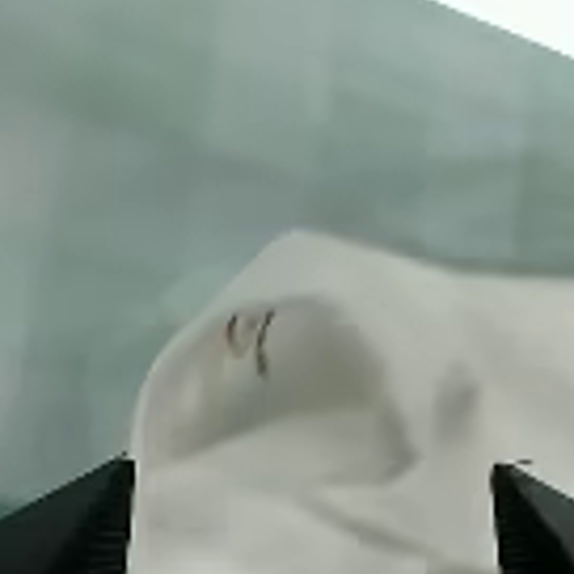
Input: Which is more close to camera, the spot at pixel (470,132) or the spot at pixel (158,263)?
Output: spot at pixel (158,263)
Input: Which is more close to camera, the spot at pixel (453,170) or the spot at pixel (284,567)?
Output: spot at pixel (284,567)
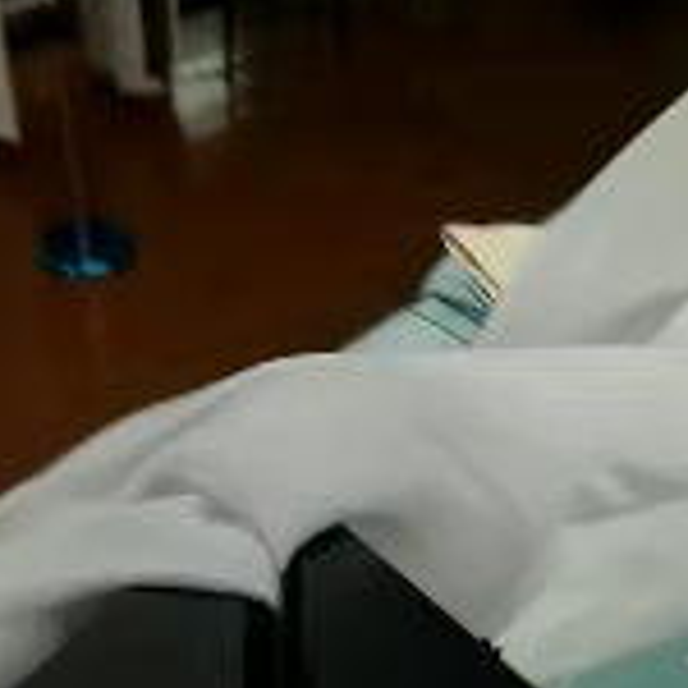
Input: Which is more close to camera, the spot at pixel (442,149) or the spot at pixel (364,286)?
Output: spot at pixel (364,286)
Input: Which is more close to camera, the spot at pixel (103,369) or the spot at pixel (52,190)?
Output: spot at pixel (103,369)
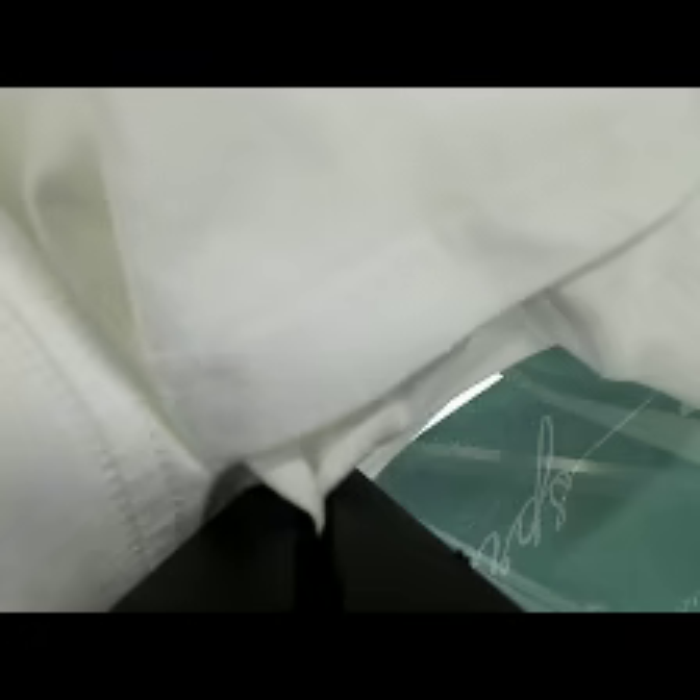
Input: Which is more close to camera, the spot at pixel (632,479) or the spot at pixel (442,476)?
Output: spot at pixel (442,476)
